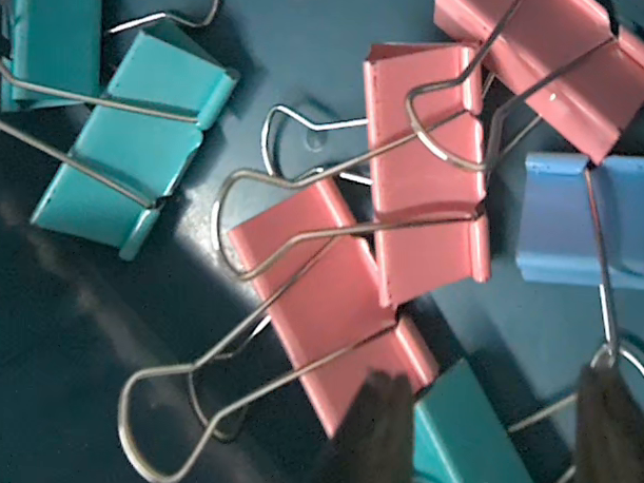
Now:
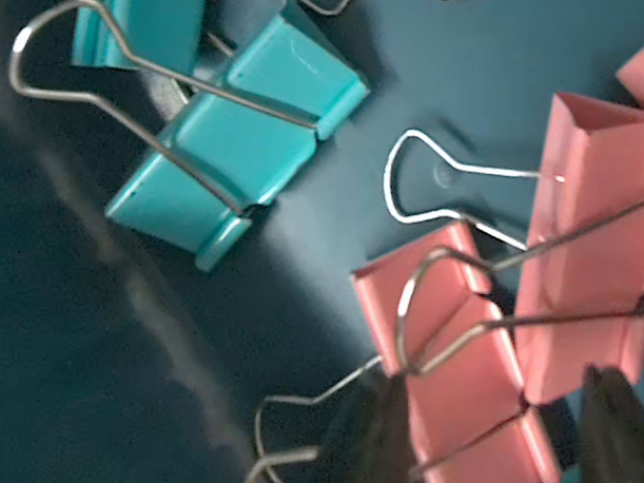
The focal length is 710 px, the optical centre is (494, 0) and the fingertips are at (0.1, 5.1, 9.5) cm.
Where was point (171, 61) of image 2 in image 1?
[73, 88]
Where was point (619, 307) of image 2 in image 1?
[454, 214]
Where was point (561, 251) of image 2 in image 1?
[378, 167]
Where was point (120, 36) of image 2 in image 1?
[13, 71]
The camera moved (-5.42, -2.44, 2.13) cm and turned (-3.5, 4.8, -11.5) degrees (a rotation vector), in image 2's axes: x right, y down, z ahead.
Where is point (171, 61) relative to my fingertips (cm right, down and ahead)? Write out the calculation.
In image 1: (73, 88)
Lens distortion: small
Without the rotation = (73, 88) rotated by (3.5, -4.8, 11.5) degrees = (-16, -48)
Shift in x = -16 - 171 = -187 px
Pixels from centre = -16 - 494 = -510 px
Depth = (focal length * move right - pixels from centre * move ahead) / shift = (710 * (-5.42) - (-510) * 2.13) / (-187) = (-3848.2 - (-1086.3)) / (-187) = -2761.9 / (-187) = 14.8 cm
Right of the camera = (x - centre x) * depth / focal length = (171 - 494) * 14.8 / 710 = -6.7 cm
Down from the camera = (y - centre y) * depth / focal length = (61 - 0) * 14.8 / 710 = 1.3 cm
Offset = (right, down, depth) - fingertips = (-6.7, 1.3, 14.8) - (0.1, 5.1, 9.5) = (-6.8, -3.8, 5.3) cm
Would closing now pinch that exact spot? no
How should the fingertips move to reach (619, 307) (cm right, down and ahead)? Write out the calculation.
In image 1: (454, 214)
Lens distortion: small
Without the rotation = (454, 214) rotated by (3.5, -4.8, 11.5) degrees = (358, 152)
Shift in x = 358 - 619 = -261 px
Pixels from centre = 358 - 494 = -136 px
Depth = (focal length * move right - pixels from centre * move ahead) / shift = (710 * (-5.42) - (-136) * 2.13) / (-261) = (-3848.2 - (-289.68)) / (-261) = -3558.52 / (-261) = 13.6 cm
Right of the camera ≈ 2.4 cm
Down from the camera ≈ 5.5 cm
Offset = (right, down, depth) - fingertips = (2.4, 5.5, 13.6) - (0.1, 5.1, 9.5) = (2.3, 0.4, 4.1) cm
Would closing now pinch that exact spot? no
